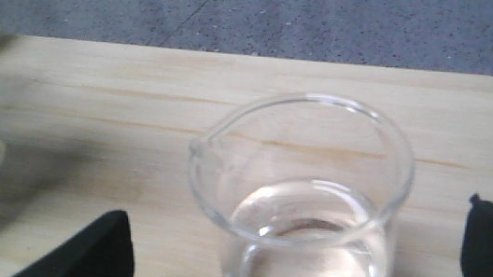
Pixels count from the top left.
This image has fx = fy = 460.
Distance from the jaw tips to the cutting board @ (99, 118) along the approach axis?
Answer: 10.6 cm
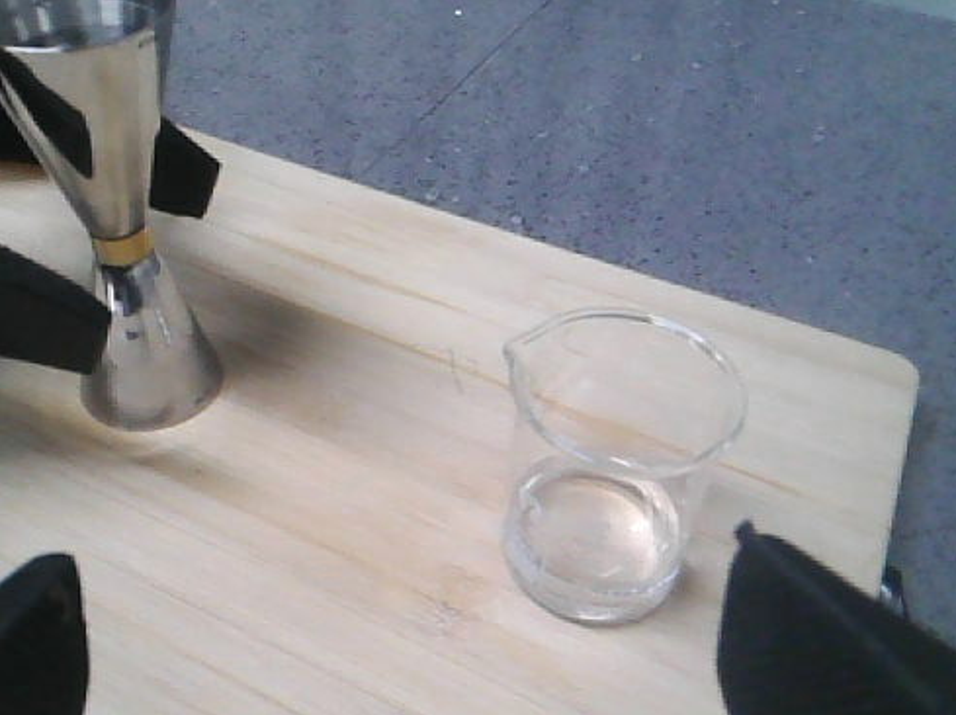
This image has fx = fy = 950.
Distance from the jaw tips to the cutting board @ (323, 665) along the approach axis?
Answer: 8.0 cm
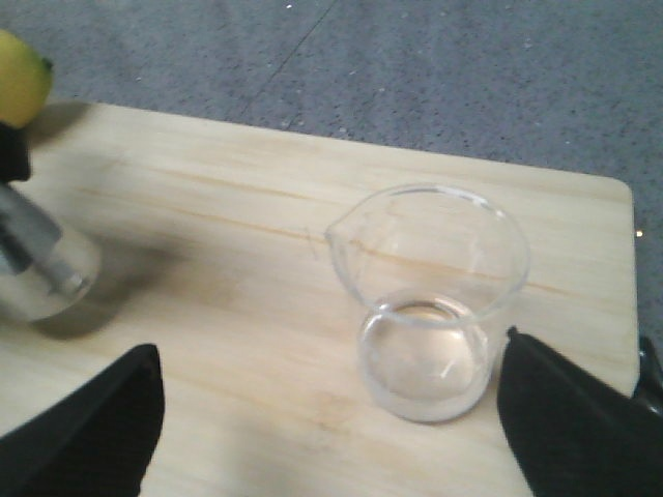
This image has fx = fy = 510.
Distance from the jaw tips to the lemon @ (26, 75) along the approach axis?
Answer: 17.8 cm
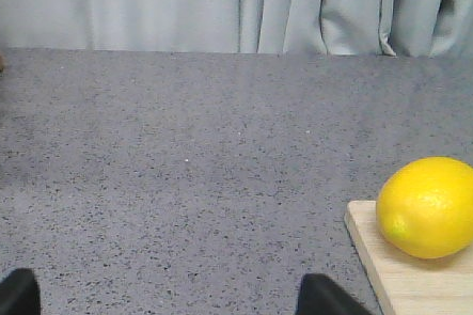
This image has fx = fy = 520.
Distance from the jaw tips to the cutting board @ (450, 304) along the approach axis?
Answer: 18.8 cm
